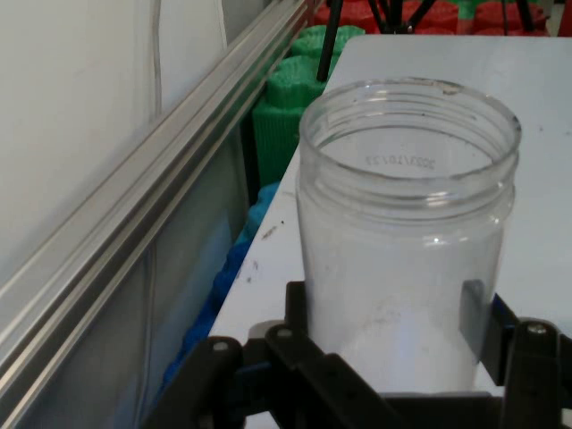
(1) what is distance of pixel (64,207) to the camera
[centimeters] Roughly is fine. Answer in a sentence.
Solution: Measured from the camera, pixel (64,207) is 52 cm away.
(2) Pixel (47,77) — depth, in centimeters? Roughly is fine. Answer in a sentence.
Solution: Measured from the camera, pixel (47,77) is 49 cm away.
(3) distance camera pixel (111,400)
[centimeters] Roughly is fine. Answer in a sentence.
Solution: Pixel (111,400) has a depth from the camera of 62 cm.
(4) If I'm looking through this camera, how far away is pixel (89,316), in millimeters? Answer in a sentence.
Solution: In camera coordinates, pixel (89,316) has a depth of 429 mm.
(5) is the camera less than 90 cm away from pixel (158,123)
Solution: Yes.
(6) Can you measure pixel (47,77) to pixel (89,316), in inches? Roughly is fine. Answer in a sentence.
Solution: Measured in 3D, the distance from pixel (47,77) to pixel (89,316) is 9 in.
